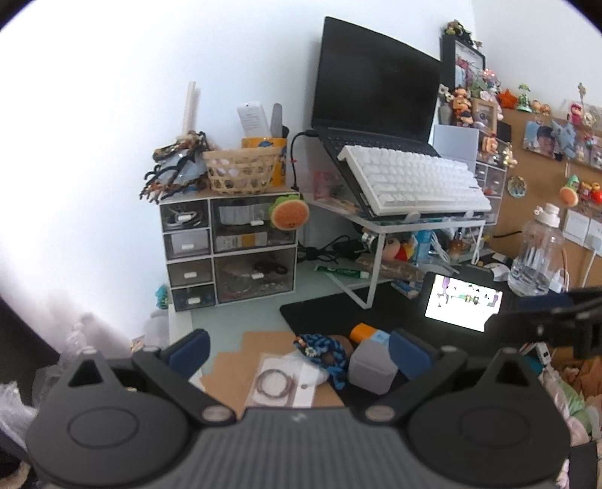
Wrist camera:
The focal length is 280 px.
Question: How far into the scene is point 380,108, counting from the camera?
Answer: It's about 521 millimeters away.

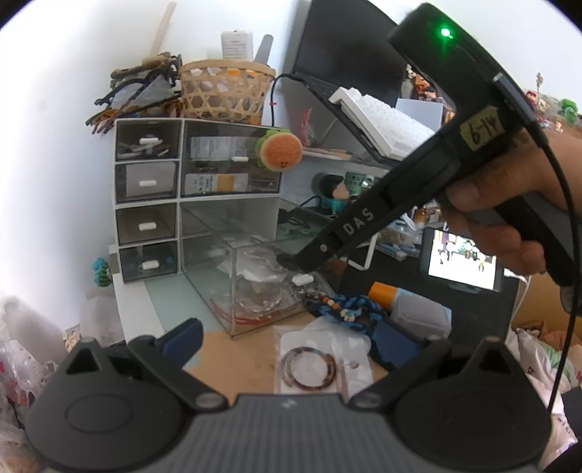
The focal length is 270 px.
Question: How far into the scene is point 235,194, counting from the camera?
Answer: It's about 328 millimeters away.

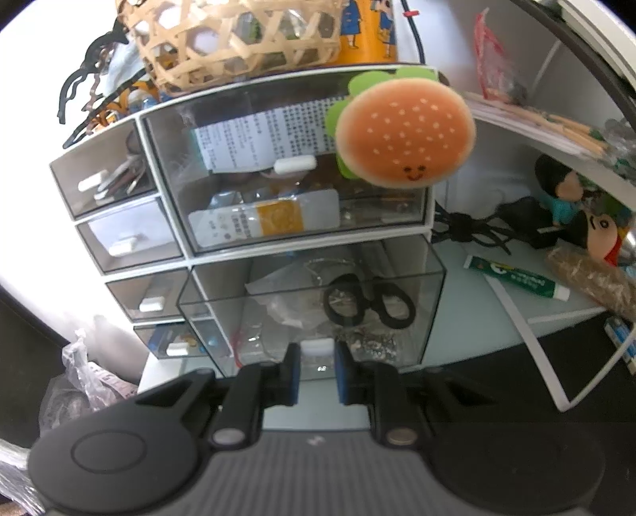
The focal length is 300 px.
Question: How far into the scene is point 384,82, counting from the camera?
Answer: It's about 90 millimeters away.

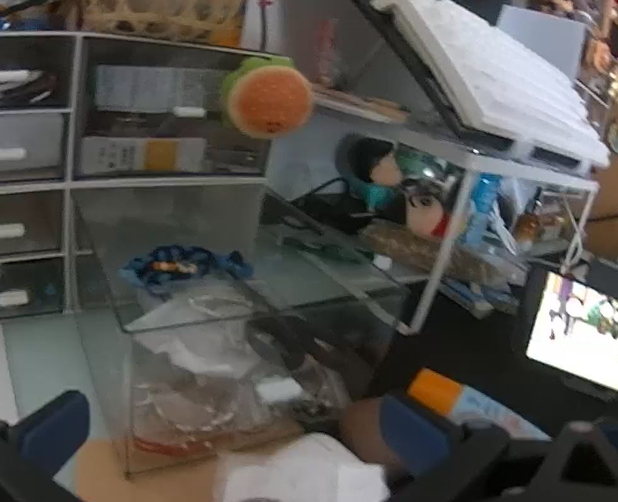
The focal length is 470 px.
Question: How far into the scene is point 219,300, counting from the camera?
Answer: It's about 285 millimeters away.

